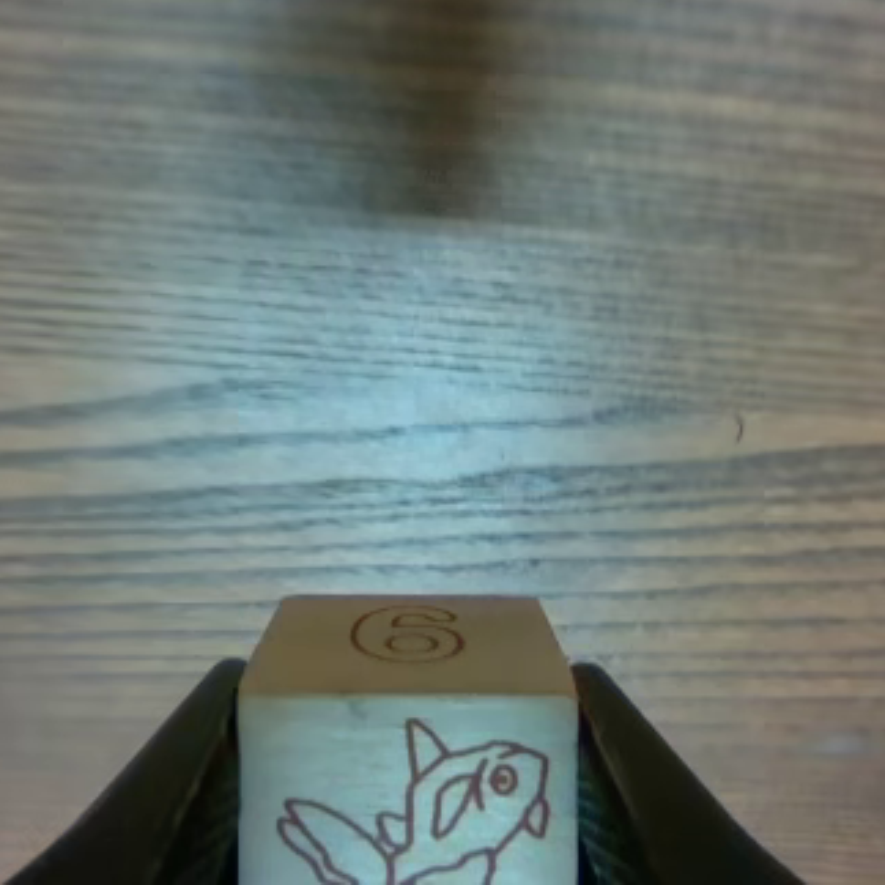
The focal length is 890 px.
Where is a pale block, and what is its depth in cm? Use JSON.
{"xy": [404, 694], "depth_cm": 7.7}
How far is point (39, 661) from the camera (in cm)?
20.5
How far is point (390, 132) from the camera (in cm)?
13.5
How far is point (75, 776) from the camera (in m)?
0.230
